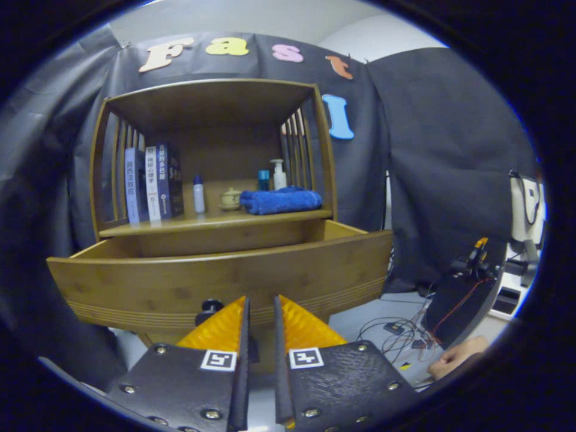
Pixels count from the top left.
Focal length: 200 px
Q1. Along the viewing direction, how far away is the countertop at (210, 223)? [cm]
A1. approximately 36.4 centimeters

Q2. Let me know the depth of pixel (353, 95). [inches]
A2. approximately 36.2 inches

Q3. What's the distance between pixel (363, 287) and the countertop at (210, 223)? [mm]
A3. approximately 303 millimeters

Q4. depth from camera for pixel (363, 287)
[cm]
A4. approximately 25.5 centimeters

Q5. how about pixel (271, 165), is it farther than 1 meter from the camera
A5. no

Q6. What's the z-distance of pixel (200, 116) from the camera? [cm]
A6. approximately 51.3 centimeters

